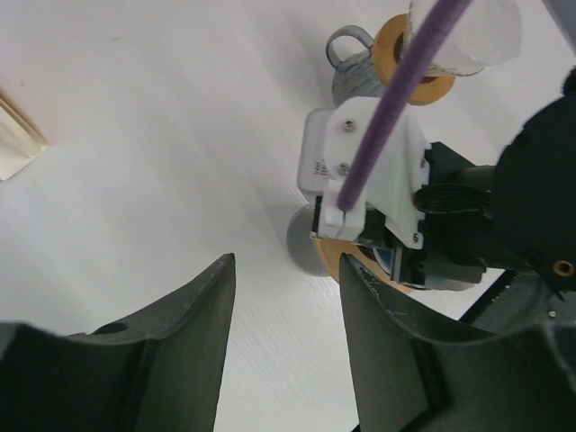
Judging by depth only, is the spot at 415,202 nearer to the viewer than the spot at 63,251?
Yes
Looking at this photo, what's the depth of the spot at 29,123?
Around 0.354 m.
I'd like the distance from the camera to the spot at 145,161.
Depth: 0.382 m.
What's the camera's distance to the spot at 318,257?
About 0.423 m from the camera.
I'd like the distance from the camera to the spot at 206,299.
Its depth is about 0.099 m.
